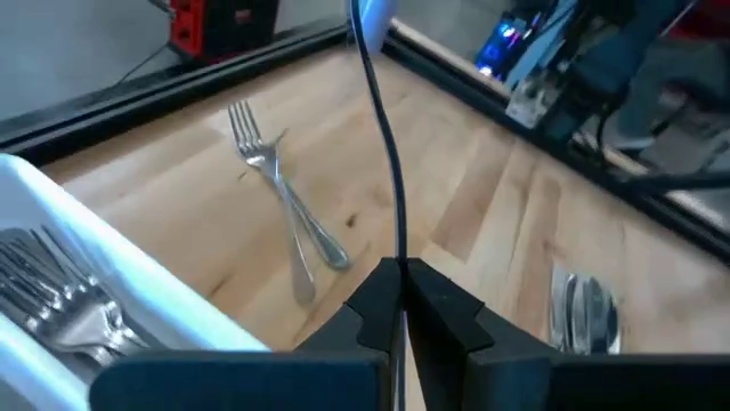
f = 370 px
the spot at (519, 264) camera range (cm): 40
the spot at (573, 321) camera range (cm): 36
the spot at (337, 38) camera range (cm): 59
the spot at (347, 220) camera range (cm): 35
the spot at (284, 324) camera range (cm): 27
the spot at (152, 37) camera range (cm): 197
